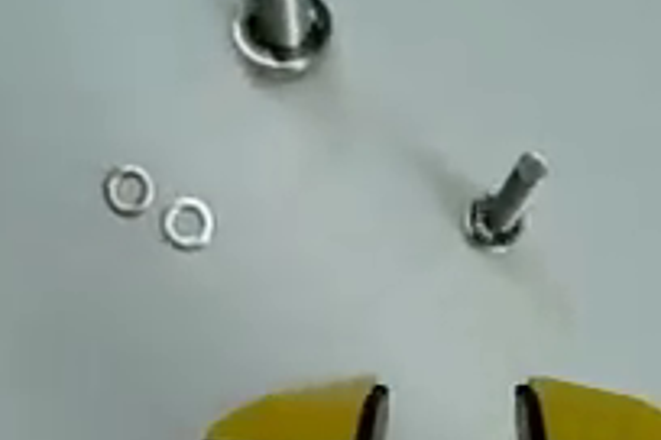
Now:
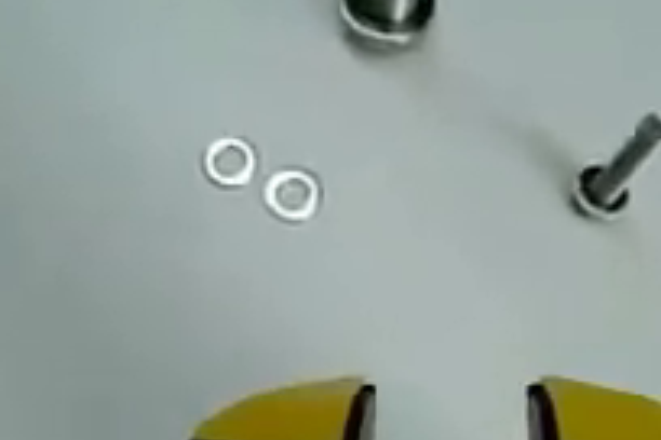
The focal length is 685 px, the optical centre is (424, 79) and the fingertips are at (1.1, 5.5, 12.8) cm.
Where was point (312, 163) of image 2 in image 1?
[205, 191]
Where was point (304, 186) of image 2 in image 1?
[199, 213]
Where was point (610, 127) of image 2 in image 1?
[500, 159]
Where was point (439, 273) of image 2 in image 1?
[330, 303]
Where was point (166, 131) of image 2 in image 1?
[72, 159]
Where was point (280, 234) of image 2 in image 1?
[178, 262]
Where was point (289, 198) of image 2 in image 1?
[185, 226]
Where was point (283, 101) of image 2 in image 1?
[179, 130]
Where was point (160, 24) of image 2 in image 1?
[69, 51]
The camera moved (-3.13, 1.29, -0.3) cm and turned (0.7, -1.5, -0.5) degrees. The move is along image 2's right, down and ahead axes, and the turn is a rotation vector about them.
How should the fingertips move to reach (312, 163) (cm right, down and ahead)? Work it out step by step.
In image 1: (205, 191)
Lens distortion: too large to triangulate
Depth by eye ~ 23.7 cm
Right of the camera = (x - centre x) * depth / focal length = (312 - 424) * 23.7 / 685 = -3.9 cm
Down from the camera = (y - centre y) * depth / focal length = (163 - 79) * 23.7 / 685 = 2.9 cm
From the fingertips = (right, down, depth) - fingertips = (-3.9, 2.9, 23.7) - (1.1, 5.5, 12.8) = (-5.0, -2.6, 10.9) cm
If I closed now, would that point be between the fingertips? no
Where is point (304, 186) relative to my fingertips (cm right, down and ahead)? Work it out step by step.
In image 1: (199, 213)
Lens distortion: too large to triangulate
Depth by eye ~ 23.3 cm
Right of the camera = (x - centre x) * depth / focal length = (304 - 424) * 23.3 / 685 = -4.1 cm
Down from the camera = (y - centre y) * depth / focal length = (186 - 79) * 23.3 / 685 = 3.6 cm
From the fingertips = (right, down, depth) - fingertips = (-4.1, 3.6, 23.3) - (1.1, 5.5, 12.8) = (-5.2, -1.9, 10.5) cm
If I closed now, would that point be between the fingertips? no
